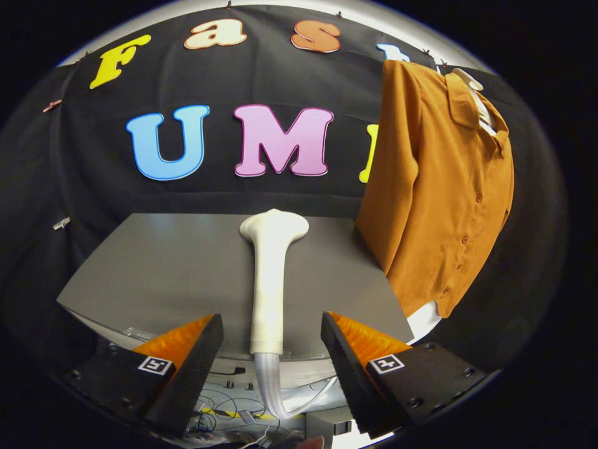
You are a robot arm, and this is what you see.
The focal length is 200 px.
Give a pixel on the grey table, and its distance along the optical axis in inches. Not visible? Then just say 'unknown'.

(x=164, y=275), 10 inches

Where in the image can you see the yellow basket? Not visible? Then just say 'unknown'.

unknown

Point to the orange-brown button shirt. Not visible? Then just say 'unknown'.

(x=438, y=187)

